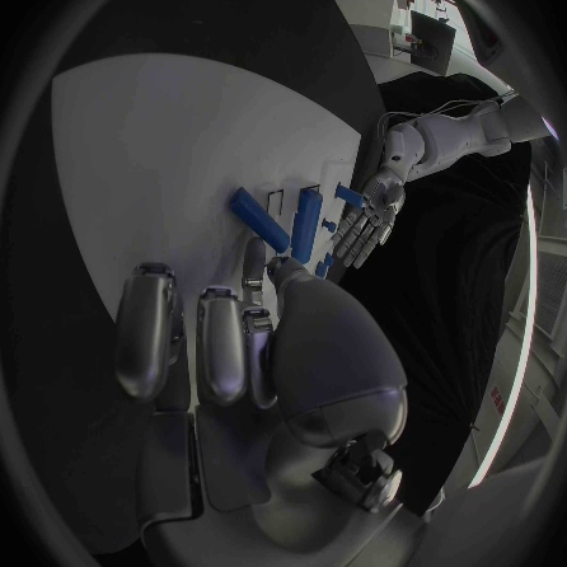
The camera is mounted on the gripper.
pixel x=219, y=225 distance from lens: 0.124m
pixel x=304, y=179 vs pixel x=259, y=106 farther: Pixel x=304, y=179
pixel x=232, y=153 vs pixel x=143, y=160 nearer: Pixel x=143, y=160
